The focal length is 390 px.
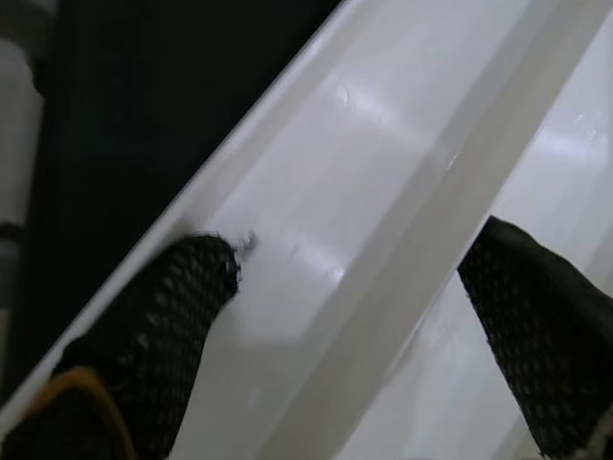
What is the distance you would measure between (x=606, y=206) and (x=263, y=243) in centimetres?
14.5

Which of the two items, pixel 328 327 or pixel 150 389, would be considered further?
pixel 328 327

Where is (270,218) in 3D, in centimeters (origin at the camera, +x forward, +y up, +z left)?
(12.3, 0.2, 1.1)

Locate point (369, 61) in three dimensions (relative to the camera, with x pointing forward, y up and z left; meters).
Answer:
(0.135, 0.057, -0.022)

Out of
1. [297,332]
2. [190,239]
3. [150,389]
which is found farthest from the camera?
[297,332]

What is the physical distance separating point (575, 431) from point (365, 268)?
0.242 ft

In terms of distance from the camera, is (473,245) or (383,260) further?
(383,260)

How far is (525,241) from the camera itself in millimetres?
79

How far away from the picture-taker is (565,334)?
63mm

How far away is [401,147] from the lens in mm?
136

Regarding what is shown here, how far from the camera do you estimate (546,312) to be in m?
0.067

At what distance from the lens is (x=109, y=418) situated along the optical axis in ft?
0.184

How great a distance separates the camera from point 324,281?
12.5 centimetres

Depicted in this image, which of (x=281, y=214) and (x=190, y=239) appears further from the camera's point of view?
(x=281, y=214)

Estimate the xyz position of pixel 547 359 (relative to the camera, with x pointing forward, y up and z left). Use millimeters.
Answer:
(66, -23, -41)

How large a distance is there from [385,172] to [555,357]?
0.267ft

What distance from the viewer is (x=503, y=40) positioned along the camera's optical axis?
0.484ft

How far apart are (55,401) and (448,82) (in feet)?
0.480

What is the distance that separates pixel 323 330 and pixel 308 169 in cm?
5.2

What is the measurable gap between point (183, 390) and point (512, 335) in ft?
0.209

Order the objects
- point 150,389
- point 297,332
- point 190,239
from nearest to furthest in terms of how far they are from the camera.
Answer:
point 150,389
point 190,239
point 297,332

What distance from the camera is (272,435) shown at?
11.6 centimetres

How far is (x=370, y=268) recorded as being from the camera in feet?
0.421
